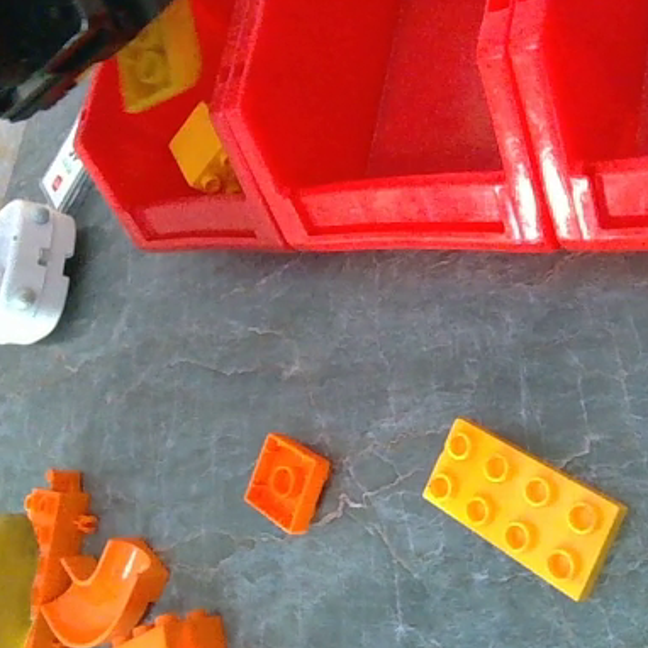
Please tell me the depth of the flat yellow plate as seen from the camera.
a) 51 mm
b) 134 mm
c) 83 mm
d) 217 mm
Answer:
d) 217 mm
How big is the flat yellow plate along its longest side?
a) 102 mm
b) 63 mm
Answer:
b) 63 mm
need width of the flat yellow plate
a) 31 mm
b) 68 mm
Answer:
a) 31 mm
What's the distance from my viewpoint to the small orange square?
a) 77 mm
b) 148 mm
c) 285 mm
d) 40 mm
Answer:
c) 285 mm
